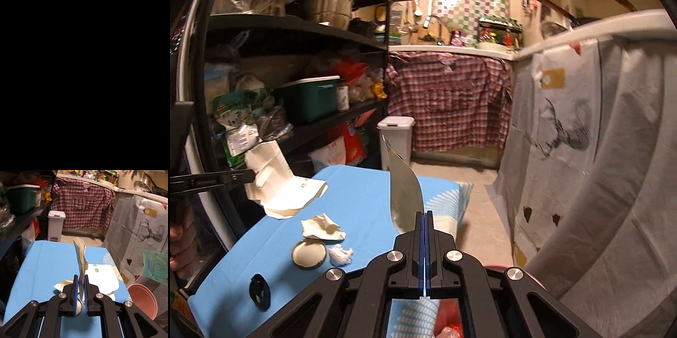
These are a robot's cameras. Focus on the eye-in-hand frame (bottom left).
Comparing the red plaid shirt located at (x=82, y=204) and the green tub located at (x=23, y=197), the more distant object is the red plaid shirt.
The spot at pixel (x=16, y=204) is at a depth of 0.332m.
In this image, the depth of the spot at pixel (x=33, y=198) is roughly 0.441m.
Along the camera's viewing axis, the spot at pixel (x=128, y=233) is 0.770m out.
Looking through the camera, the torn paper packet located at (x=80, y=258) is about 0.117m away.
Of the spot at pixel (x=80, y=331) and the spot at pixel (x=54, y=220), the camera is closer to the spot at pixel (x=80, y=331).
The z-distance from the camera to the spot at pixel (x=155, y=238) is 0.499m.
